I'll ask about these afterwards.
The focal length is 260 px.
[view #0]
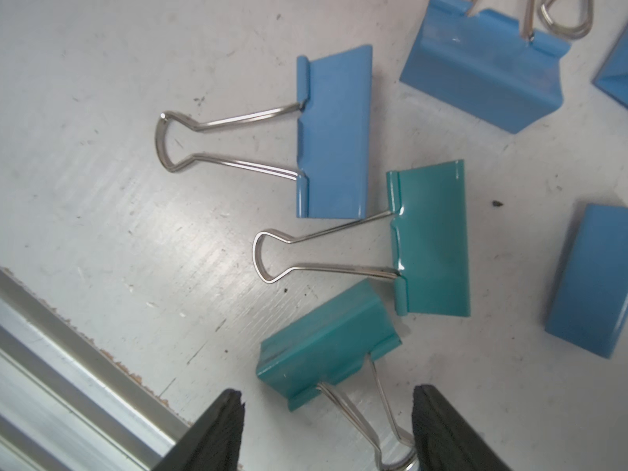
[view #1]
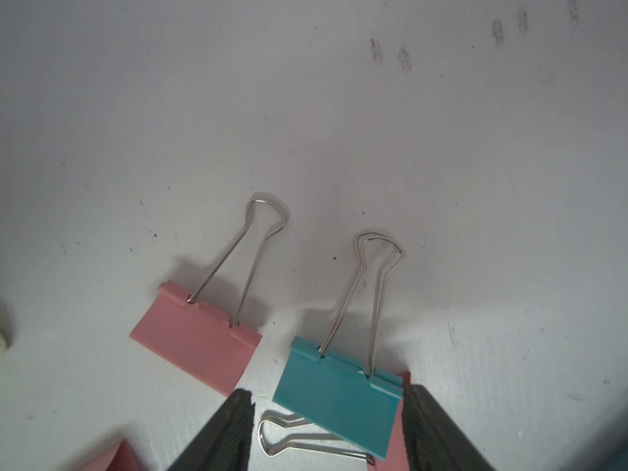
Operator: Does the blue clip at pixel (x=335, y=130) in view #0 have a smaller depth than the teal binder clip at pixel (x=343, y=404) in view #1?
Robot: Yes
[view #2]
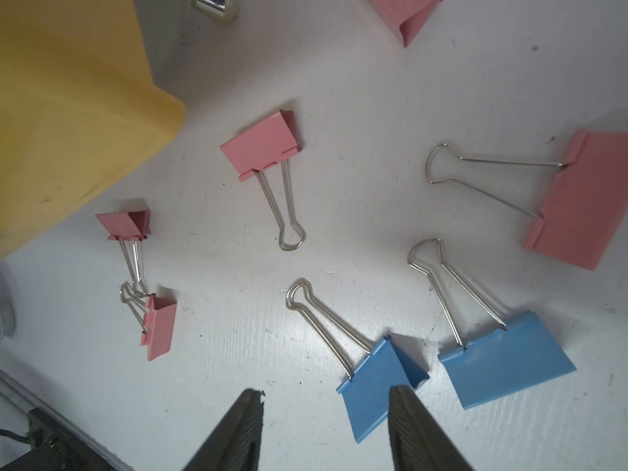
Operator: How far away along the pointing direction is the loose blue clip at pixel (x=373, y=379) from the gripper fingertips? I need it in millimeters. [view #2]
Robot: 45
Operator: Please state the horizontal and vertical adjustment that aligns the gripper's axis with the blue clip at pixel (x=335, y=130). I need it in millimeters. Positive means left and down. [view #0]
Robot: -6, -80
